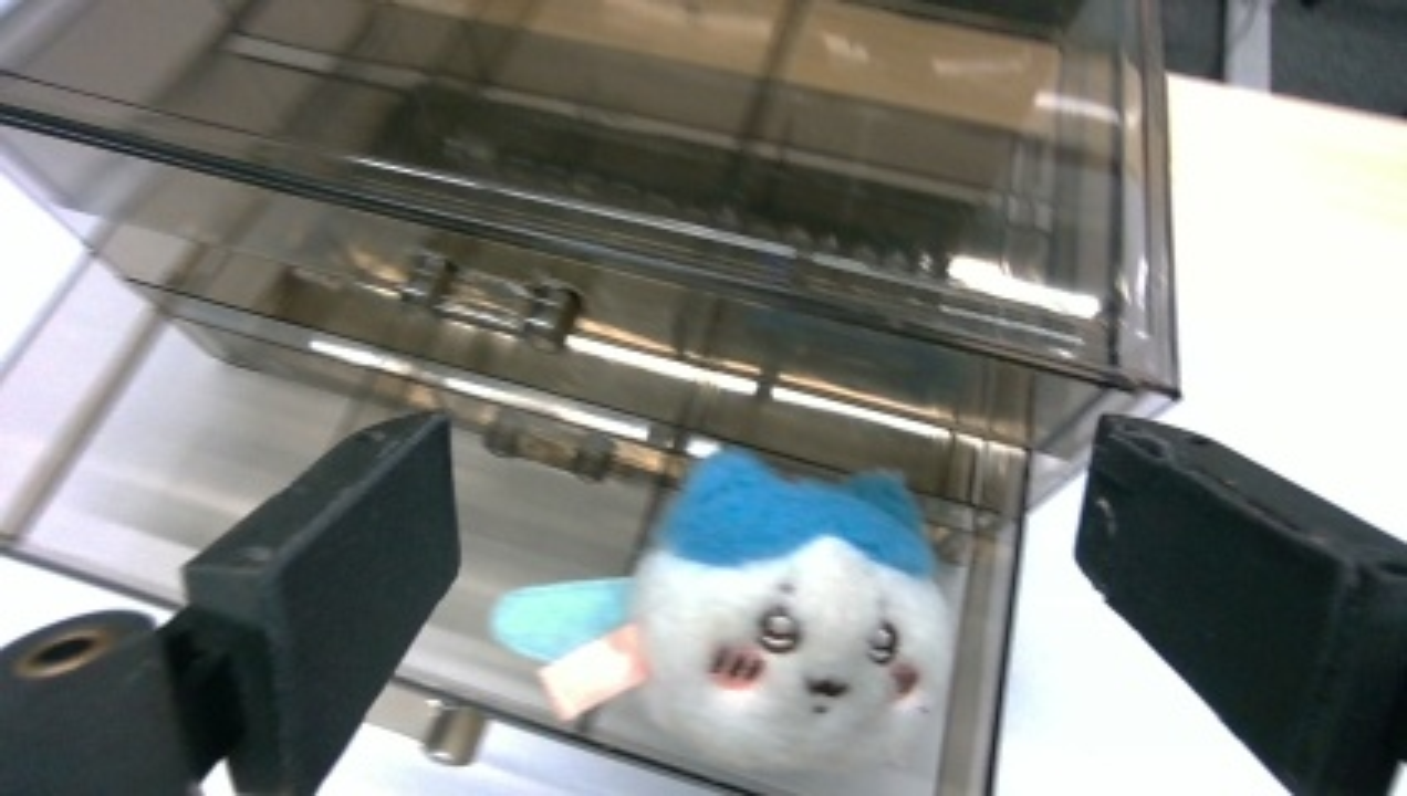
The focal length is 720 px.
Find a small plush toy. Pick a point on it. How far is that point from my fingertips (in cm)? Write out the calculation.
Where the fingertips would meet: at (759, 439), depth ≈ 11.2 cm
Small plush toy: at (774, 628), depth ≈ 12.2 cm
Forward = object depth - fingertip depth = 12.2 - 11.2 = 1.0 cm
Right of the fingertips ≈ 0.3 cm
Down from the fingertips ≈ 3.3 cm
Straight-line distance = sqrt(forward^2 + right^2 + down^2) = sqrt(1.0^2 + 0.3^2 + 3.3^2) = 3.5 cm
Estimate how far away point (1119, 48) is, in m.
0.146
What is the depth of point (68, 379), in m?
0.169
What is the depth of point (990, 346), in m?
0.111
